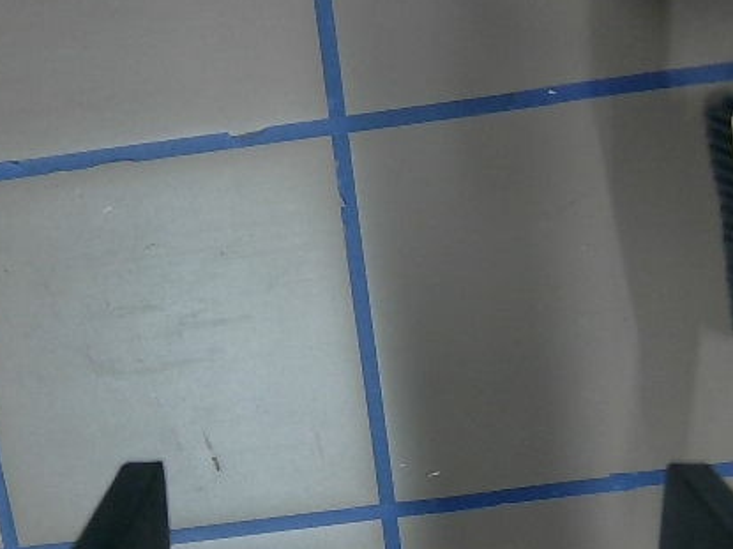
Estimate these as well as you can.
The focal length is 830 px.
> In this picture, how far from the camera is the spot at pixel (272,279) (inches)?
19.1in
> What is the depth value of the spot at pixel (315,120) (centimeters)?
47.1cm
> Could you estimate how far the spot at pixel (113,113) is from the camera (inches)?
18.5in
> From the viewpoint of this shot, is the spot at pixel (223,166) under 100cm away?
Yes
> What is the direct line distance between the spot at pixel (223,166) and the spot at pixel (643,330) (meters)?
0.265m
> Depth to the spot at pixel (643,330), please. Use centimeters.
49.1cm
